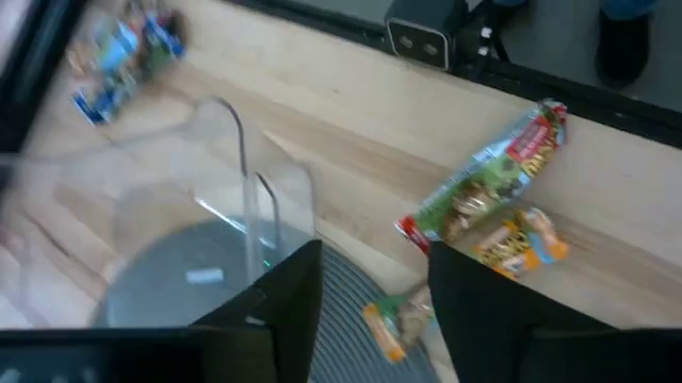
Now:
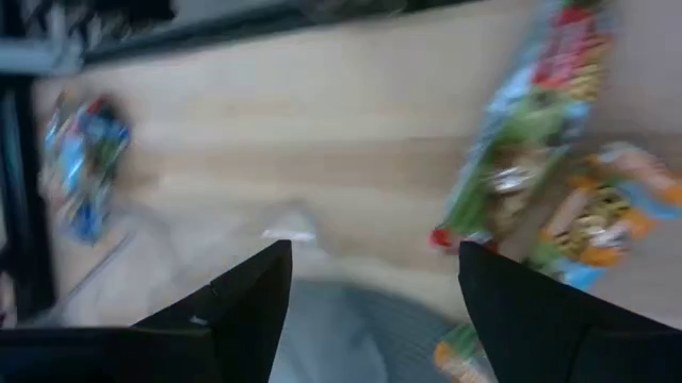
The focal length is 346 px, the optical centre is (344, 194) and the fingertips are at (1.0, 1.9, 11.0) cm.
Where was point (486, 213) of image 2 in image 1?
[444, 222]
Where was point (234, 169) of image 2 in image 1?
[264, 120]
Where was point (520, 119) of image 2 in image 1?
[490, 171]
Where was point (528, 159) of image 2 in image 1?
[485, 197]
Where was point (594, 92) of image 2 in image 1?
[535, 172]
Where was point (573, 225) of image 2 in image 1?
[495, 247]
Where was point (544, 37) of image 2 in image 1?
[523, 127]
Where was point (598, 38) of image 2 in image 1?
[550, 142]
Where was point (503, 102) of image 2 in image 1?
[483, 156]
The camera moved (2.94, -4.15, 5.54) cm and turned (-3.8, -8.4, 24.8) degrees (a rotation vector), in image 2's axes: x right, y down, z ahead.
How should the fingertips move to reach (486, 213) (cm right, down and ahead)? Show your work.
In image 1: (444, 222)
Lens distortion: small
Without the rotation = (444, 222) rotated by (3.8, 8.4, -24.8) degrees = (498, 142)
Shift in y = 142 - 213 = -71 px
Pixels from centre = 142 - 194 = -52 px
Depth = (focal length · move down - pixels from centre · move ahead) / shift = (346 · (-4.15) - (-52) · 5.54) / (-71) = (-1435.9 - (-288.08)) / (-71) = -1147.82 / (-71) = 16.2 cm
Right of the camera = (x - centre x) · depth / focal length = (486 - 344) · 16.2 / 346 = 6.6 cm
Down from the camera = (y - centre y) · depth / focal length = (213 - 194) · 16.2 / 346 = 0.9 cm
From the fingertips = (right, down, depth) - fingertips = (6.6, 0.9, 16.2) - (1.0, 1.9, 11.0) = (5.6, -1.0, 5.2) cm
Between the fingers? no
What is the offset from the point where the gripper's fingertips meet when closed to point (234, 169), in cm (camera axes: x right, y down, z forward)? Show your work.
In image 1: (264, 120)
Lens distortion: small
Without the rotation = (264, 120) rotated by (3.8, 8.4, -24.8) degrees = (286, 128)
Shift in x = 286 - 234 = 52 px
Pixels from centre = 286 - 344 = -58 px
Depth = (focal length · move right - pixels from centre · move ahead) / shift = (346 · 2.94 - (-58) · 5.54) / 52 = (1017.24 - (-321.32)) / 52 = 1338.56 / 52 = 25.7 cm
Right of the camera = (x - centre x) · depth / focal length = (234 - 344) · 25.7 / 346 = -8.2 cm
Down from the camera = (y - centre y) · depth / focal length = (169 - 194) · 25.7 / 346 = -1.9 cm
From the fingertips = (right, down, depth) - fingertips = (-8.2, -1.9, 25.7) - (1.0, 1.9, 11.0) = (-9.2, -3.8, 14.7) cm
Between the fingers? no
